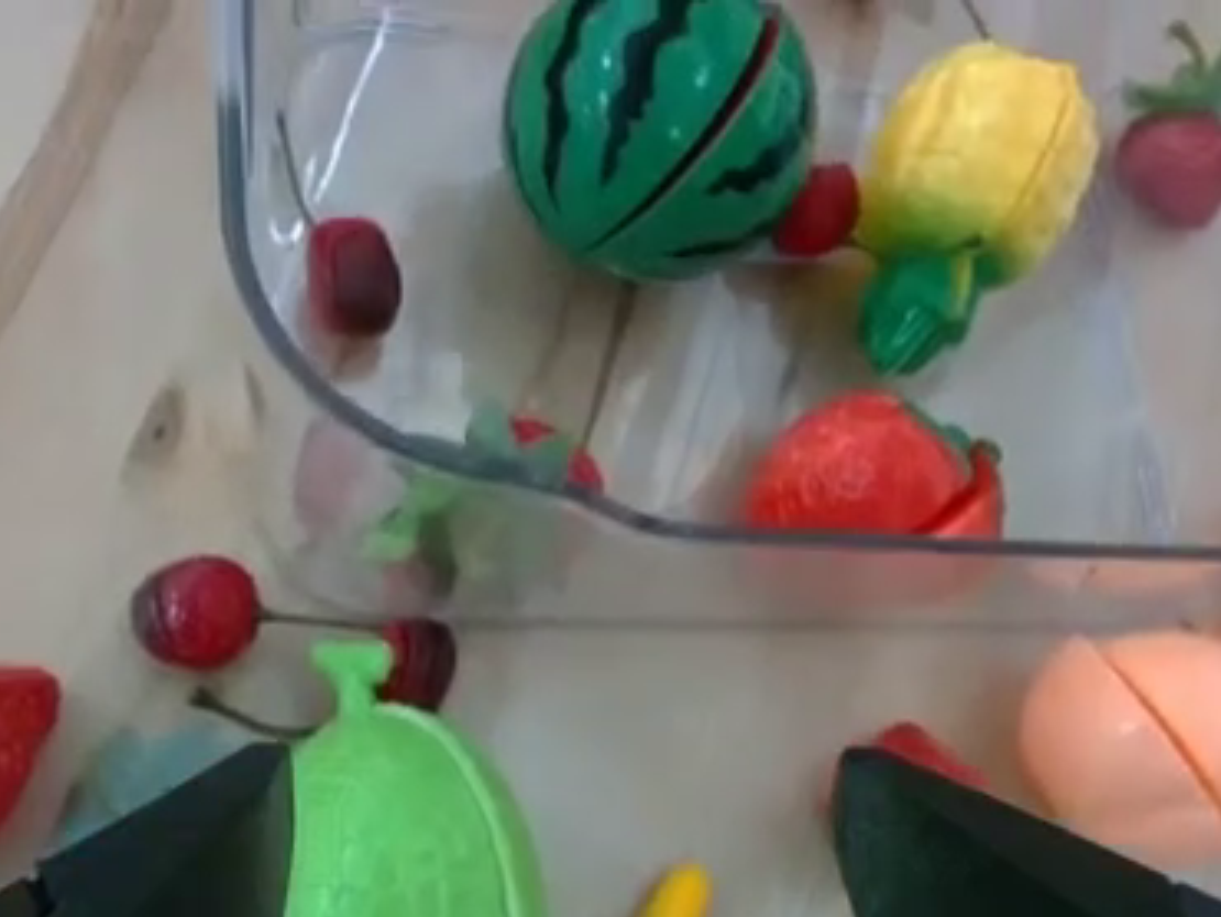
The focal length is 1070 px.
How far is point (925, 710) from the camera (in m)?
0.24
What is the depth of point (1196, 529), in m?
0.28
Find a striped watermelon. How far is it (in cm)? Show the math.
Pixel: (655, 84)
Edge pixels: (506, 140), (810, 140)
Size in pixels = 810 − 506 = 304 px
Real size ≈ 5.8 cm
Distance from the camera = focal length × real size ÷ size in pixels = 1070 × 5.8 ÷ 304 = 20.4 cm
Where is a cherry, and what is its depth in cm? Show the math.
Pixel: (354, 278)
Edge pixels: (354, 219), (354, 338)
Size in pixels = 338 − 219 = 119 px
Real size ≈ 2.3 cm
Distance from the camera = focal length × real size ÷ size in pixels = 1070 × 2.3 ÷ 119 = 20.7 cm
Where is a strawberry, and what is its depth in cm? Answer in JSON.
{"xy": [1192, 130], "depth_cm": 28.8}
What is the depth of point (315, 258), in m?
0.22
